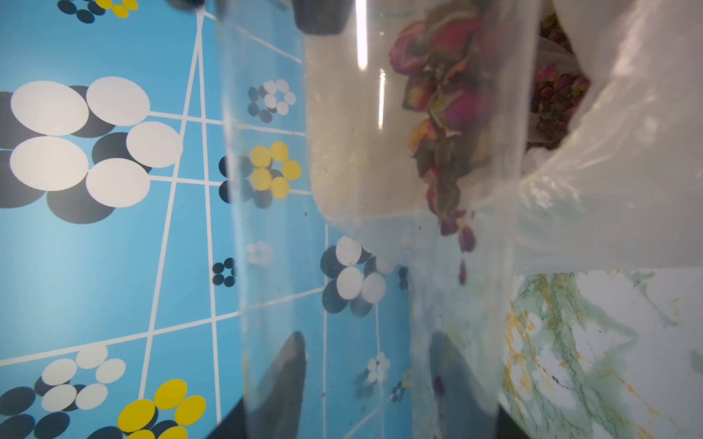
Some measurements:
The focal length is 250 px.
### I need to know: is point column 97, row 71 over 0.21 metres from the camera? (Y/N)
Y.

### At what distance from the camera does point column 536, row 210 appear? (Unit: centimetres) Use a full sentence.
Point column 536, row 210 lies at roughly 7.4 centimetres from the camera.

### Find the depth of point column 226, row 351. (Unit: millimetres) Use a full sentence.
Looking through the camera, point column 226, row 351 is about 352 millimetres away.

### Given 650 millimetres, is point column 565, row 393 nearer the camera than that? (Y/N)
Y.

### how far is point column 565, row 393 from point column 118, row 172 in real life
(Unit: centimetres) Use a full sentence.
As the crow flies, point column 118, row 172 to point column 565, row 393 is 57.6 centimetres.

